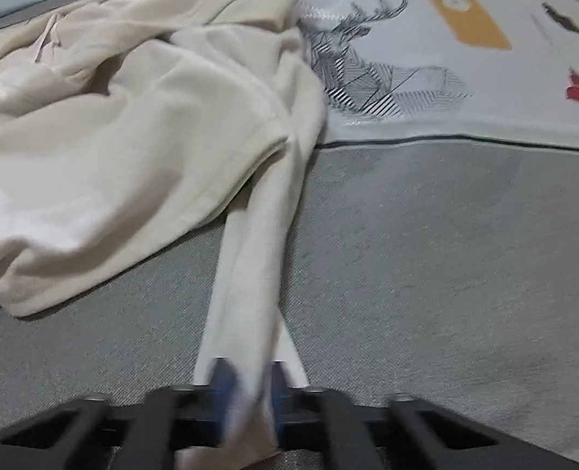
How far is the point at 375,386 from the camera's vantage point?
0.575 feet

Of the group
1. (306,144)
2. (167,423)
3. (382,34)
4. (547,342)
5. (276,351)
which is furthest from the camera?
(382,34)

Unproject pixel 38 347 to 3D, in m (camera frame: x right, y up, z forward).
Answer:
(-0.136, -0.059, 0.184)

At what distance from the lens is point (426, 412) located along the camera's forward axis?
80mm

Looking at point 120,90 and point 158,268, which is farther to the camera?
point 120,90

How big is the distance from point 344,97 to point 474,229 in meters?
0.13

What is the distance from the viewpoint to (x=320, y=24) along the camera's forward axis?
33.8 cm

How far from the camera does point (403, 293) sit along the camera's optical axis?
0.657 ft

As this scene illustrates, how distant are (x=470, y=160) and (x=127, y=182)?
0.21 metres

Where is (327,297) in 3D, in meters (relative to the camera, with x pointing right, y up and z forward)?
(0.019, -0.031, 0.200)

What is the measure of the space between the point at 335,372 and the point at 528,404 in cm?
10.3

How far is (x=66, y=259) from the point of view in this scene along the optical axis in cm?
19.6

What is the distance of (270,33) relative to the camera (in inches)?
10.85

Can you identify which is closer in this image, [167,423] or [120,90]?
[167,423]

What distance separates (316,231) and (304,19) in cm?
23.6

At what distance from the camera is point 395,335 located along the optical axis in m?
0.19

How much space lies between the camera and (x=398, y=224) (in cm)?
22.2

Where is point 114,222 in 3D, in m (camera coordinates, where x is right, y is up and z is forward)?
(-0.094, 0.008, 0.205)

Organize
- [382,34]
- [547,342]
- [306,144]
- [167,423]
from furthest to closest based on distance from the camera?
[382,34]
[306,144]
[547,342]
[167,423]

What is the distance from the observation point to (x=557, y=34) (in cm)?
35.7

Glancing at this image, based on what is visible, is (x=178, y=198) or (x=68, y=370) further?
(x=178, y=198)

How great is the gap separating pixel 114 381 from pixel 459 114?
0.28 m

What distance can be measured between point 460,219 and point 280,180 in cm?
10.7
